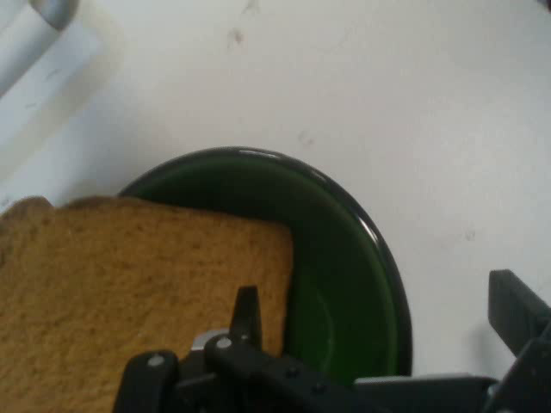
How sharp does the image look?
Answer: Rather soft and slightly blurry.
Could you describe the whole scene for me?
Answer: A dark green, glossy round dish sits on an off-white surface with a few faint marks, and a brown bread-like slice rests in it. Black gripper parts with visible screws reach in from the bottom and right edges. Part of a white, tube-like object shows in the top left corner.
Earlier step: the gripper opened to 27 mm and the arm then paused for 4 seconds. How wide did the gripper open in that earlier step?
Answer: The gripper opened to 27 mm.
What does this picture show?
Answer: It shows a brown slice that looks like bread or toast in a dark green bowl on a pale surface, with black gripper parts at the bottom edge.
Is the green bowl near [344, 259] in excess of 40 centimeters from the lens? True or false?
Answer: False.
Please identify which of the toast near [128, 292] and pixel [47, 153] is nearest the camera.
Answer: toast near [128, 292]
